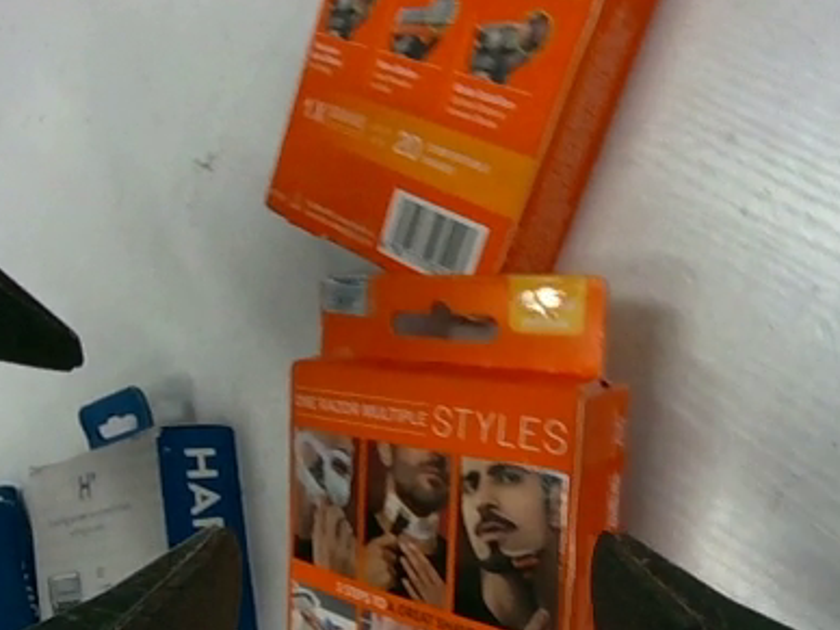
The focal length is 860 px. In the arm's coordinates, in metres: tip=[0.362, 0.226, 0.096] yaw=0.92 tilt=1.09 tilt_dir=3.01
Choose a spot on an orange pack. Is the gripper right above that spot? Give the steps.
Orange pack: pixel (475, 42)
Going straight down, the gripper lands at: (567, 515)
Offset right in the image ~ -0.032 m
Offset up in the image ~ 0.118 m
Image right, in the arm's axes = (cos(yaw), sin(yaw)) = (cos(0.92), sin(0.92)) = (0.606, 0.796)
Image up, in the arm's axes = (-sin(yaw), cos(yaw)) = (-0.796, 0.606)
Move = offset right * image right + offset up * image up = -0.032 * (0.606, 0.796) + 0.118 * (-0.796, 0.606) = (-0.113, 0.046) m
New position = tip + move = (0.362, 0.226) + (-0.113, 0.046) = (0.249, 0.272) m
Length of the move = sqrt((-0.113)**2 + 0.046**2) = 0.122 m
Lined up (within 0.02 m)? 0.122 >= 0.02, so no
